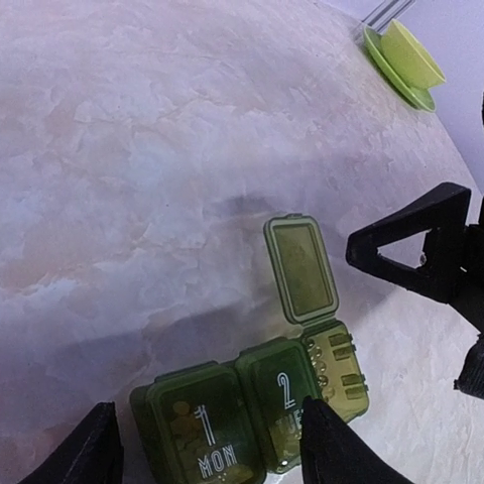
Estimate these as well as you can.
Q1. From the camera, how far is the dark green three-day pill organizer near (215,422)? A rough figure will do.
A1. ~9 cm

